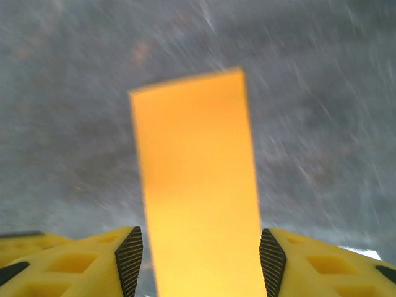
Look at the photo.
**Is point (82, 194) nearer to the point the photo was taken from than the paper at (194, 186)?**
No.

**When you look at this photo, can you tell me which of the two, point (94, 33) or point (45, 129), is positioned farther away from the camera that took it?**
point (45, 129)

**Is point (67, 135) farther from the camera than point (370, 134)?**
Yes.

